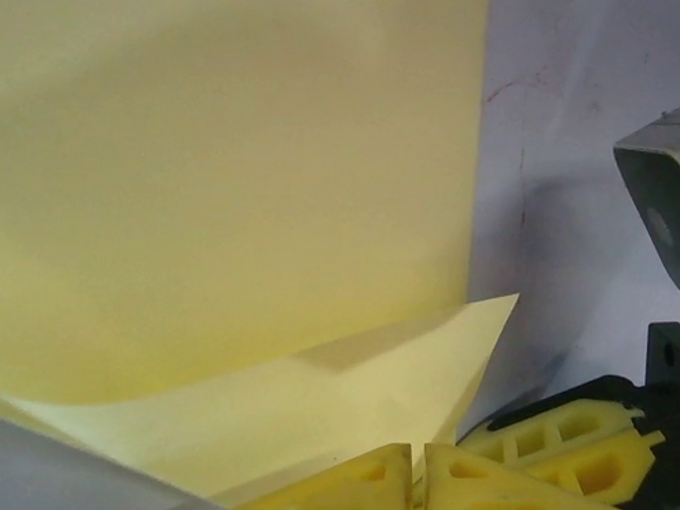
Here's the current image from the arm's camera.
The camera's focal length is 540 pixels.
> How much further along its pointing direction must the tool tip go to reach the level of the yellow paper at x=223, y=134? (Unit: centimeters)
Around 1.6 cm.
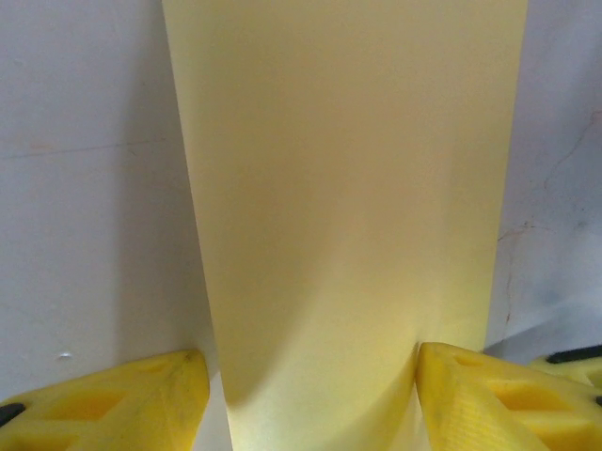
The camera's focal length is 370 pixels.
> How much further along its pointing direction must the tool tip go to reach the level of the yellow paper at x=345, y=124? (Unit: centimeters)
Around 2.1 cm.
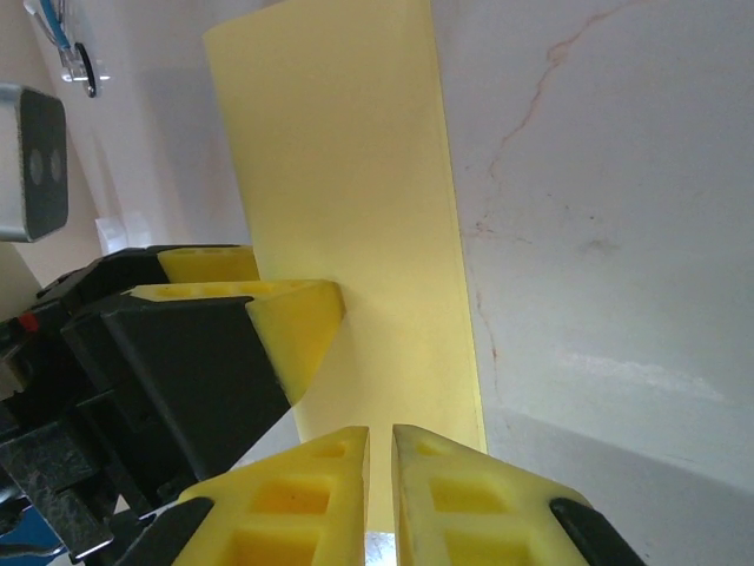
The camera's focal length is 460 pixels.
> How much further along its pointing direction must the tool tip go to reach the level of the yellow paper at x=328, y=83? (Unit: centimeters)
Around 9.2 cm.
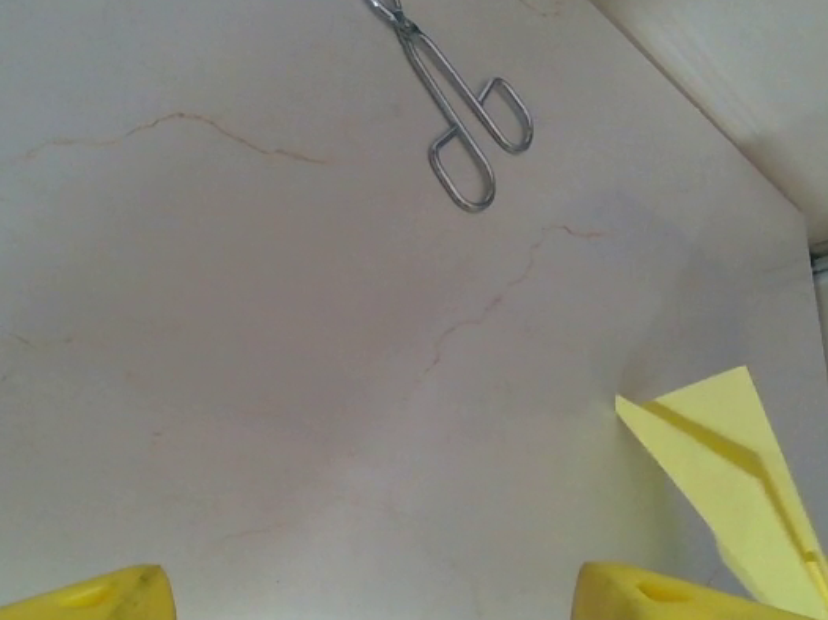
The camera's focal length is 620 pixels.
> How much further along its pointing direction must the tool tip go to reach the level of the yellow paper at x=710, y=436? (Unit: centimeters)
Around 22.4 cm.
